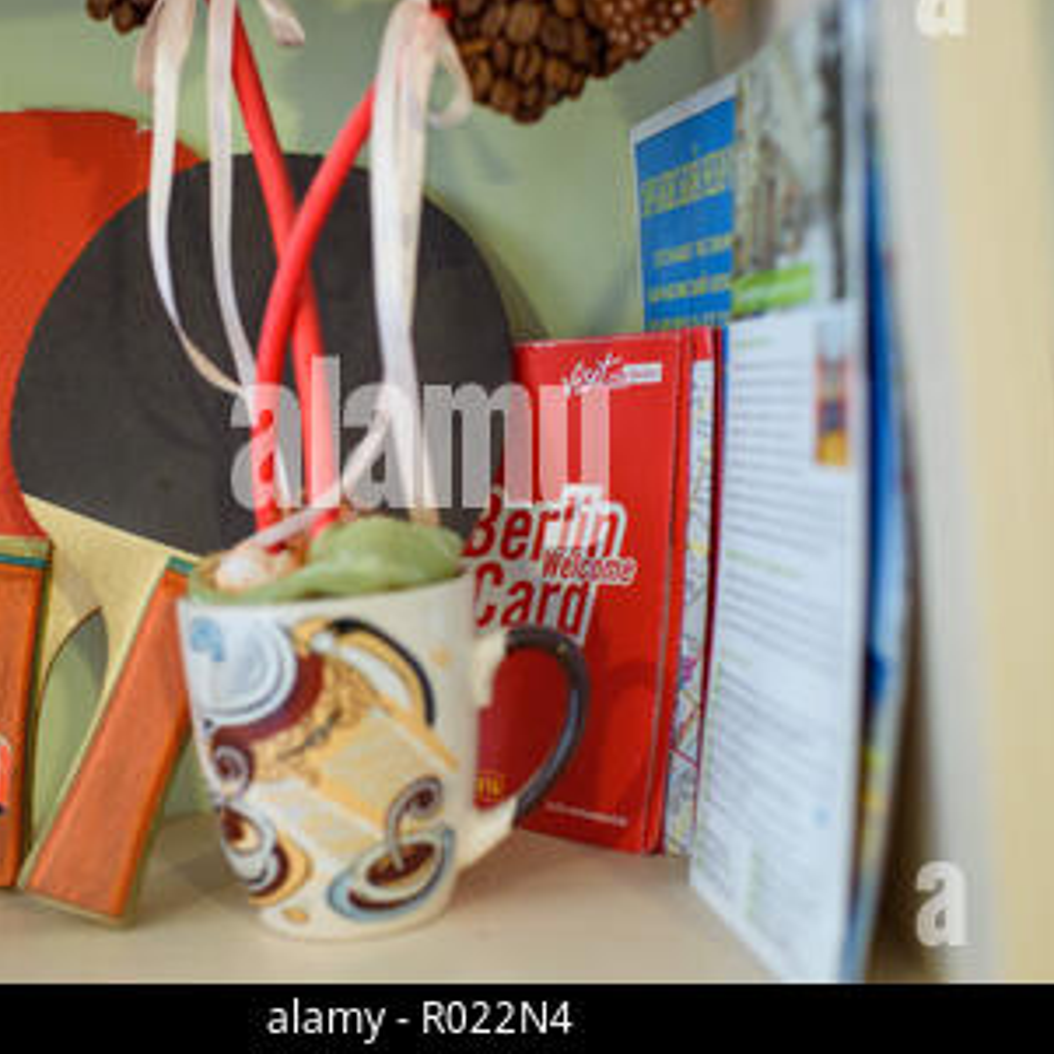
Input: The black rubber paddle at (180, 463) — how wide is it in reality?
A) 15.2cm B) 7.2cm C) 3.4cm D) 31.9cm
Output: A)
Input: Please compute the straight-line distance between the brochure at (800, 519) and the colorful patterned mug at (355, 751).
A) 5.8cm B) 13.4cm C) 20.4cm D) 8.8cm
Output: B)
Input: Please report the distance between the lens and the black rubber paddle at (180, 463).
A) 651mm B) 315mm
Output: A)
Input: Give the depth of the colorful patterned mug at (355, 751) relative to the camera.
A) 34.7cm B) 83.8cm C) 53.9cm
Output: C)
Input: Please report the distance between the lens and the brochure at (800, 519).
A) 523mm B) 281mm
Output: A)
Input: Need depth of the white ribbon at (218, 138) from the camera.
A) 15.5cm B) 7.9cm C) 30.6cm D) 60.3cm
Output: D)
